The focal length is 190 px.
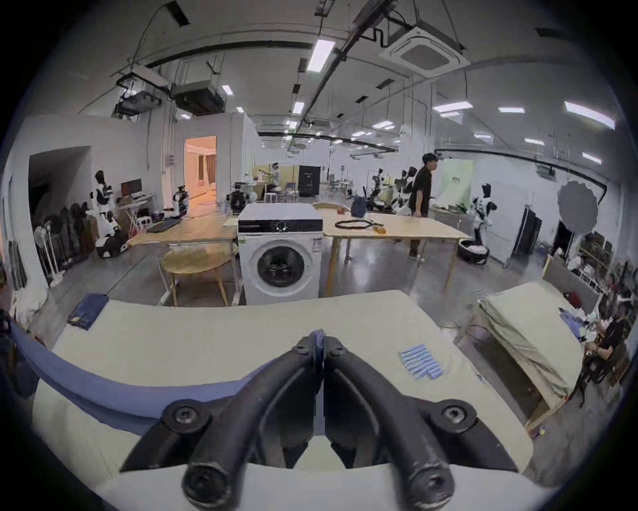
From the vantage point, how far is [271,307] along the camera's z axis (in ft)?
2.767

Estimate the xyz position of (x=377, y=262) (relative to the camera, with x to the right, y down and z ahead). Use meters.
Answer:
(0.901, 0.101, 2.799)

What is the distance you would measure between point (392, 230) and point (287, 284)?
1.006 m

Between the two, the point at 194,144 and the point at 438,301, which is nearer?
the point at 438,301

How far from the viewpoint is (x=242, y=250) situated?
1240mm

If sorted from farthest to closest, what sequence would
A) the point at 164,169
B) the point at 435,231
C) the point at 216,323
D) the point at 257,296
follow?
the point at 164,169 > the point at 435,231 > the point at 257,296 > the point at 216,323

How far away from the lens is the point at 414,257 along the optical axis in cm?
302.4

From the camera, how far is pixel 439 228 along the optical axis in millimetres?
1846

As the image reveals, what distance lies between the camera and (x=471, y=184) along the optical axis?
10.652 ft

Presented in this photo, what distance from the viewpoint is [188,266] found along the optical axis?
1346mm

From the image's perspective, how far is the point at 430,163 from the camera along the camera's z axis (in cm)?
225.7

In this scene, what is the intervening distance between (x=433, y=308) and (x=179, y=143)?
7513mm

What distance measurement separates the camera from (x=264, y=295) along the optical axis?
4.682 feet

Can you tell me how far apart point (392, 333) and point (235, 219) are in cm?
150.9

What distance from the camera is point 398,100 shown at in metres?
5.102

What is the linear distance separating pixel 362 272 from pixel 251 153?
6.466m

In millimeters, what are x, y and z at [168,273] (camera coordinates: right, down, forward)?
(-1275, 149, 1272)

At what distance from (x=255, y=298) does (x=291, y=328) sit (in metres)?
0.798

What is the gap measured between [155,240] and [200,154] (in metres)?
5.857

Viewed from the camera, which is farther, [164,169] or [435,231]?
[164,169]

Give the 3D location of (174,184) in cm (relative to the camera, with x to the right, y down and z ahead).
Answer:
(-471.7, -231.2, 471.1)

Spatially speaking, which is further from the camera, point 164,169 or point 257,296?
point 164,169

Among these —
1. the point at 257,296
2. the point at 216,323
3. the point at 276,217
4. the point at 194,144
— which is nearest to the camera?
the point at 216,323
